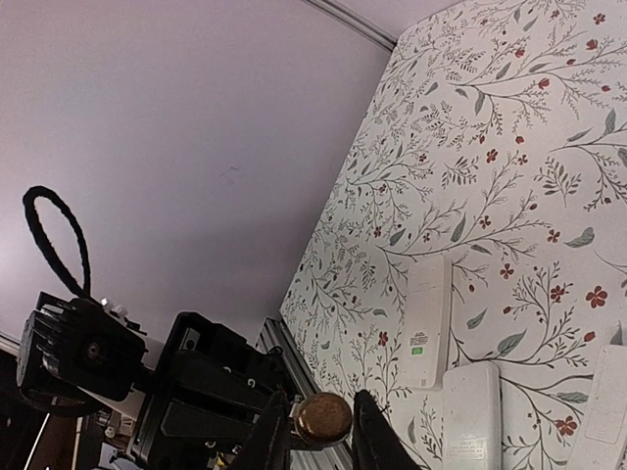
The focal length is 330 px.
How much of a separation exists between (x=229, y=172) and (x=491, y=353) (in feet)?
1.91

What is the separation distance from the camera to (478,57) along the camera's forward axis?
39.2 cm

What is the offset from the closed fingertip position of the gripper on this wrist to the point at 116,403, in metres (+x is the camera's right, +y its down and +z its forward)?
(-0.109, 0.040, 0.050)

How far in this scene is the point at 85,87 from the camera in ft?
1.74

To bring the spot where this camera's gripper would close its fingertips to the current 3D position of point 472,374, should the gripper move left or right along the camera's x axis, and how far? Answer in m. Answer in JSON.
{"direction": "right", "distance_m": 0.130}

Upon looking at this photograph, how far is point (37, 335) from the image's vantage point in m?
0.10

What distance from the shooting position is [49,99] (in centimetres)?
50.3

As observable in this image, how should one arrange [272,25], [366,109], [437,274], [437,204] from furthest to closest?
[366,109] → [272,25] → [437,204] → [437,274]

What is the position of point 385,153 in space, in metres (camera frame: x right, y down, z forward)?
(0.119, -0.136, 0.547)

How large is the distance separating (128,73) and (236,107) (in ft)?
0.80

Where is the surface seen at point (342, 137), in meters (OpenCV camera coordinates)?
(0.062, -0.218, 0.739)

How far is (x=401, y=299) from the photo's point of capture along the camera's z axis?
0.39 metres

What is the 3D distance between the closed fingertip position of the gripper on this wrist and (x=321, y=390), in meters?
0.41

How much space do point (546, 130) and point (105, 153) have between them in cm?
72.5

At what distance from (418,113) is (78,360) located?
529 millimetres

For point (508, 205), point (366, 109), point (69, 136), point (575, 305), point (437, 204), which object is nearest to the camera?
point (575, 305)

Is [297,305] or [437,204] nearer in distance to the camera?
[437,204]

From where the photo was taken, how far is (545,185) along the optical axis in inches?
10.02

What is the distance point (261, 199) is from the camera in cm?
70.4

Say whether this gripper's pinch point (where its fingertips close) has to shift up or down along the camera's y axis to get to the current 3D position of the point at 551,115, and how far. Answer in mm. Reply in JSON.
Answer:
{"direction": "up", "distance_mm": 171}

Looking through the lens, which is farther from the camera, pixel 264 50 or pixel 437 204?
pixel 264 50

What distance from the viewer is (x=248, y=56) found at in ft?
2.08

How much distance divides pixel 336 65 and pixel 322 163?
0.771 feet

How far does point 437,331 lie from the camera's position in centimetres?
30.0

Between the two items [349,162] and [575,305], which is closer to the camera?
[575,305]

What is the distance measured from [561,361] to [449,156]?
28.4 centimetres

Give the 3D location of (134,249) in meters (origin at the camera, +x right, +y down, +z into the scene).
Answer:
(-0.377, 0.033, 0.629)
